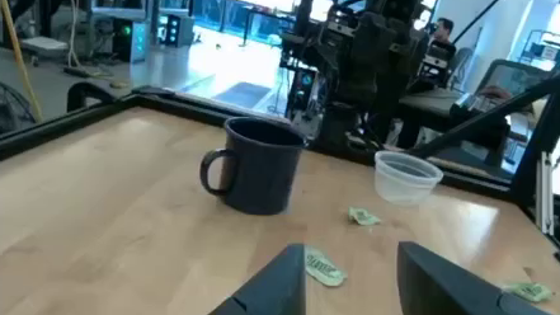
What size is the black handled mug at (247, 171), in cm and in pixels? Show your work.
True size ≈ 12.7 cm
Opposite edges: (237, 210), (262, 116)
Size in pixels = √((262 − 237)² + (210 − 116)²) = 97 px
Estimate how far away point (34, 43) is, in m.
3.772
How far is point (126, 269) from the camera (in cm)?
34.7
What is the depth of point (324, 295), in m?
0.380
